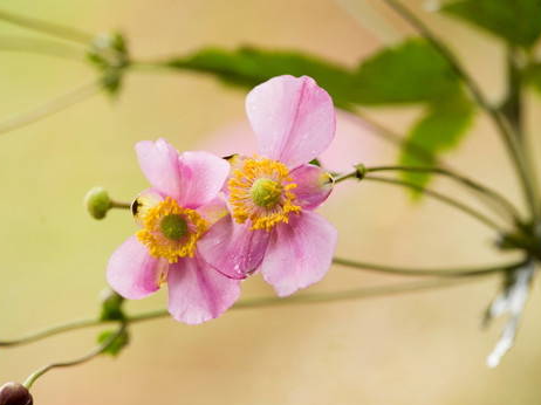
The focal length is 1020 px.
**Question:** is the yellow stamen ring seen at (262, 193) thinner than 3 centimetres across
Write 1 for yes and 0 for no.
**Answer:** 1

**Question:** Please report the distance between the lens and the pink flower seen at (279, 191). Measure in centimetres.
**Answer:** about 22.4 centimetres

**Question:** Grasp planning: width of the pink petal seen at (290, 119)? Measure in centimetres.
**Answer:** about 1.9 centimetres

**Question:** Tell me the actual length of the pink flower seen at (279, 191). Measure in centimetres.
**Answer:** about 4.4 centimetres

